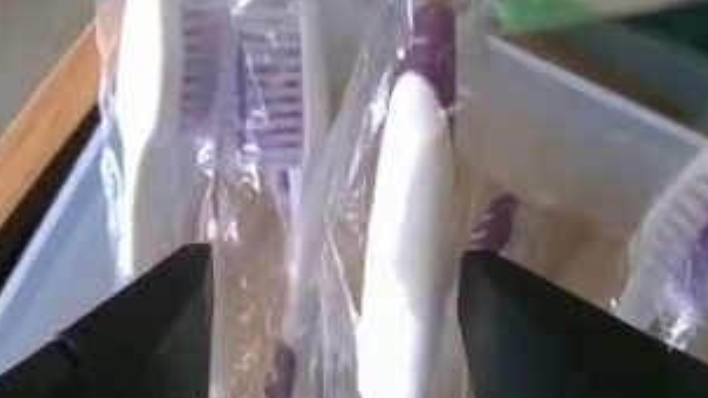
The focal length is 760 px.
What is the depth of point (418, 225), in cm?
10.2
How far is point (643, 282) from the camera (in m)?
0.11
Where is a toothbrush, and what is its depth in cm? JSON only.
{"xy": [409, 261], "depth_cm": 10.3}
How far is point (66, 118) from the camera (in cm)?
18.7
